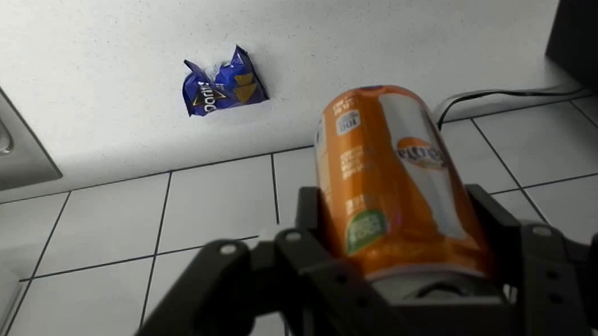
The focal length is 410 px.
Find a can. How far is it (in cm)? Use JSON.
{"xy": [395, 179], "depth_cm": 13.5}
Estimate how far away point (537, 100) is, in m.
0.825
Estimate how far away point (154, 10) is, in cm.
61.3
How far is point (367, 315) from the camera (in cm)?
8.1
